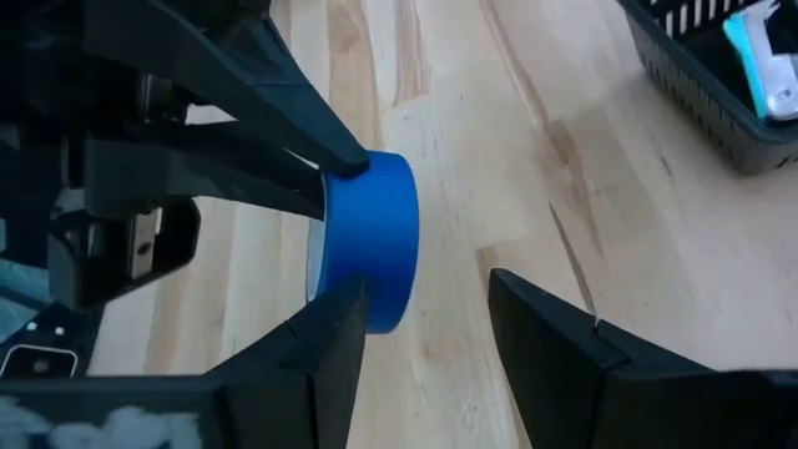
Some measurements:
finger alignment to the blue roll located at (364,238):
left by 1.9 centimetres; up by 1.3 centimetres
